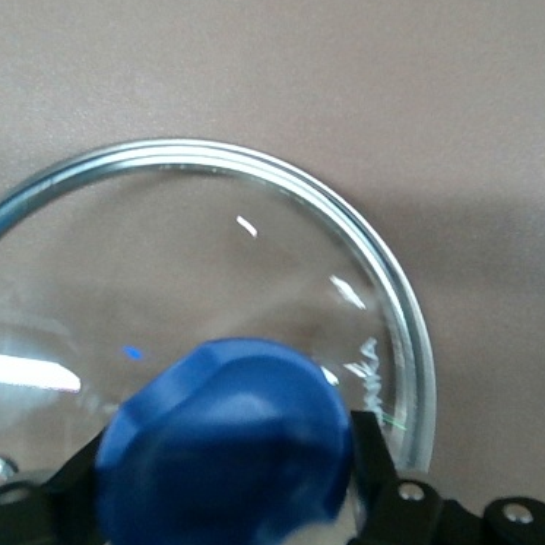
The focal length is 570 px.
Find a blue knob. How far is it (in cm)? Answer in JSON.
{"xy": [227, 456], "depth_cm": 12.5}
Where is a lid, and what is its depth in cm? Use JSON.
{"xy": [133, 253], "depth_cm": 20.4}
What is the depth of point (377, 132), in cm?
20.5
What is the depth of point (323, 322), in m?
0.208
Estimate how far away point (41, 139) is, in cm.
20.5
